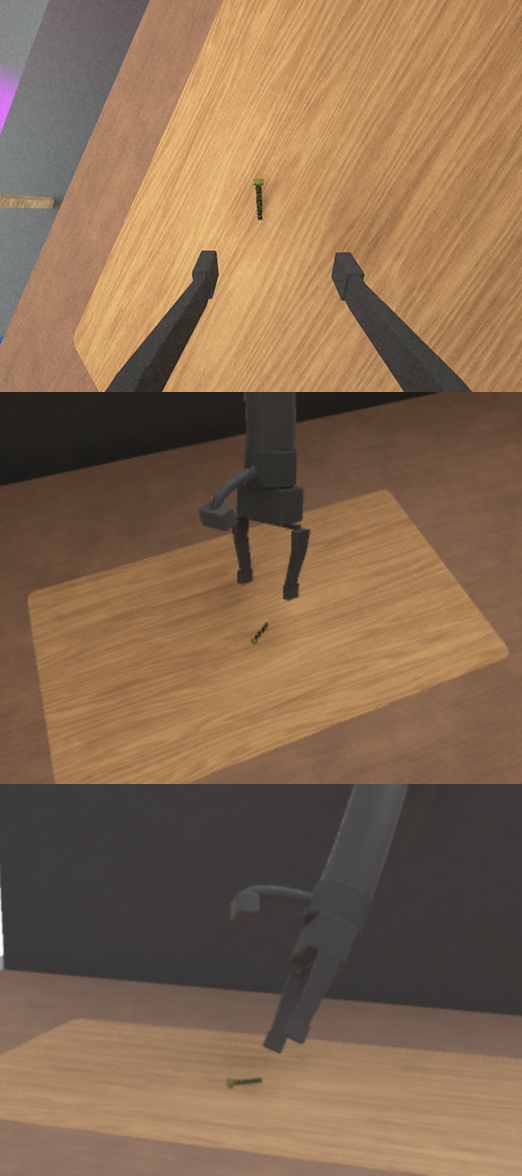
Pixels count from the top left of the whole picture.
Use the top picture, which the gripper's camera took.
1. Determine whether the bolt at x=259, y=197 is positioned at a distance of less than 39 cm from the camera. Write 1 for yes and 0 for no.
1
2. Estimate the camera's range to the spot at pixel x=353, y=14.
The spot at pixel x=353, y=14 sits about 16.4 cm away.
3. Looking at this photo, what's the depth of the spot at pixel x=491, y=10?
It's 12.9 cm away.
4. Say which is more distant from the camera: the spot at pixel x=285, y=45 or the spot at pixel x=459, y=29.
The spot at pixel x=285, y=45, by depth.
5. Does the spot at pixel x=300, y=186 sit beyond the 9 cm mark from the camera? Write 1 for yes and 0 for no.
1
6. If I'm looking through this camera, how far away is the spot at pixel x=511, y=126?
Estimated at 12.0 cm.
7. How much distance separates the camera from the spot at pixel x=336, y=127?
16.1 cm, roughly.
